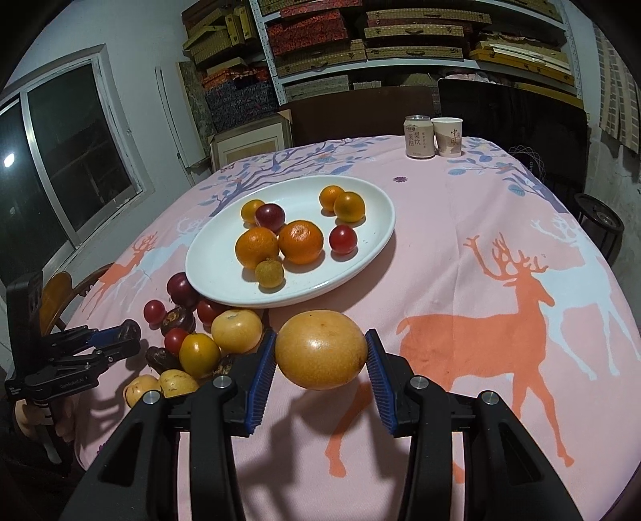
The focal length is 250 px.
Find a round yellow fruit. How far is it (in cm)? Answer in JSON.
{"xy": [321, 349], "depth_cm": 10.1}
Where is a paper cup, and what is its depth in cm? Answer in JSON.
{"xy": [448, 136], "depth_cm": 40.8}
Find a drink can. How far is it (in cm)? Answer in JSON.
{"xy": [420, 136], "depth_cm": 42.1}
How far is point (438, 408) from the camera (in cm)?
6.2
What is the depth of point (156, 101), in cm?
100.7
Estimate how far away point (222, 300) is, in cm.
19.7
